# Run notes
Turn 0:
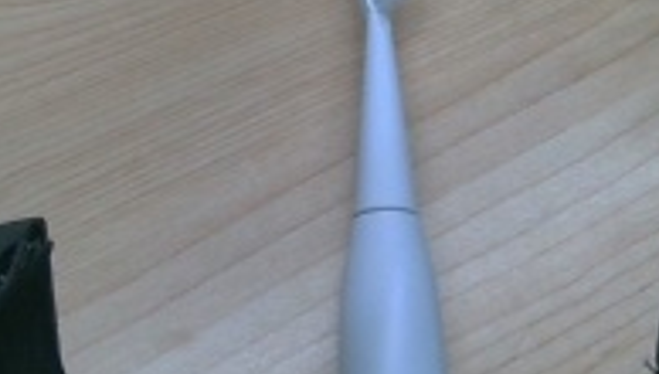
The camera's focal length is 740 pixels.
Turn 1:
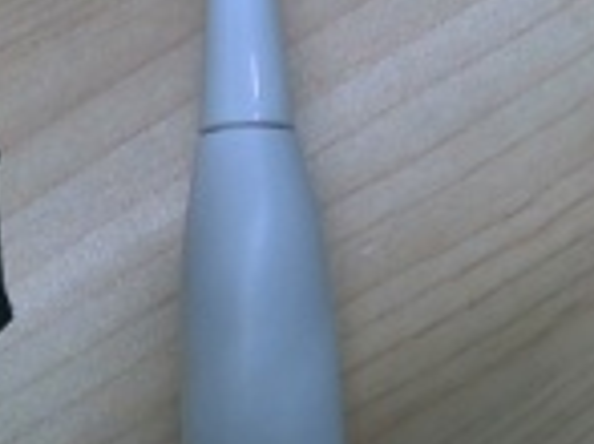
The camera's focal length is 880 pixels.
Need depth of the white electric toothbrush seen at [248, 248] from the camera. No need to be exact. Its depth is about 13 cm.
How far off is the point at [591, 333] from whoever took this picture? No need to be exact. Roughly 15 cm.
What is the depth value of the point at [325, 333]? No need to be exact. That's 13 cm.
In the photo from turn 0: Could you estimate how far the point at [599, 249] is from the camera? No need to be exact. Looks like 19 cm.
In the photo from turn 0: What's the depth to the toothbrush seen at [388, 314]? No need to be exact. About 16 cm.
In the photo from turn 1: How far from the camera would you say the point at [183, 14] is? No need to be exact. It's 16 cm away.
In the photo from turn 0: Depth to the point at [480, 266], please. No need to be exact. That's 19 cm.
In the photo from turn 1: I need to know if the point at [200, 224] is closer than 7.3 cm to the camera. nope
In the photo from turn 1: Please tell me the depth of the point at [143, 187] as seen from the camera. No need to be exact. It's roughly 15 cm from the lens.
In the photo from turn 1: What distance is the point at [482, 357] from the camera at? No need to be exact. Around 15 cm.
